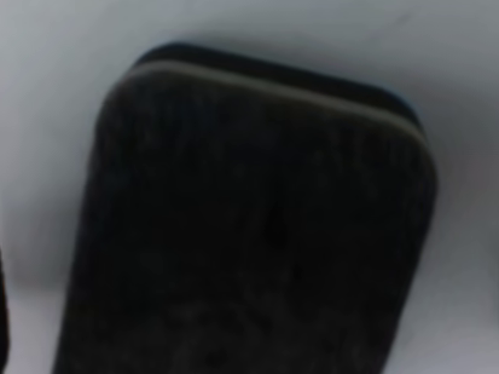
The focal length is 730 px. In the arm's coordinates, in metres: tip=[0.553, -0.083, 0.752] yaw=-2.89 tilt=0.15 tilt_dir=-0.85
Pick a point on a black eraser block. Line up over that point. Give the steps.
Black eraser block: pixel (253, 217)
Where the gripper would land: (253, 271)
Error right in the picture ≈ 0.000 m
Error up in the picture ≈ 0.012 m
Picture right, in the arm's axes = (cos(yaw), sin(yaw)) = (cos(-2.89), sin(-2.89)) = (-0.969, -0.249)
Picture up, in the arm's axes = (-sin(yaw), cos(yaw)) = (0.249, -0.969)
Move = error right * picture right + error up * picture up = 0.000 * (-0.969, -0.249) + 0.012 * (0.249, -0.969) = (0.003, -0.012) m
New position = tip + move = (0.553, -0.083) + (0.003, -0.012) = (0.556, -0.095) m
Length of the move = sqrt(0.003^2 + (-0.012)^2) = 0.012 m
Lined up before moving (within 0.02 m)? 0.012 < 0.02, so yes
